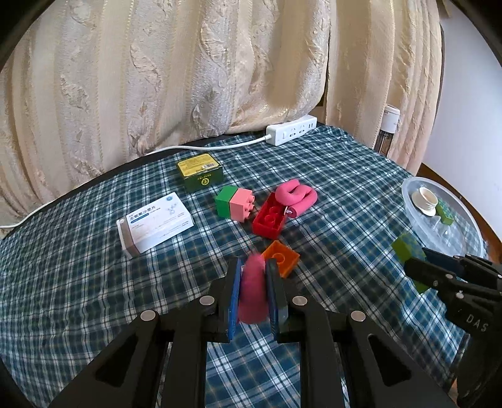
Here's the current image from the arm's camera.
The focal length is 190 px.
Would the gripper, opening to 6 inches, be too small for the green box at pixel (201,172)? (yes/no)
No.
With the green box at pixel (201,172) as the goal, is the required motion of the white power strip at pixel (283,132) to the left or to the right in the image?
Left.
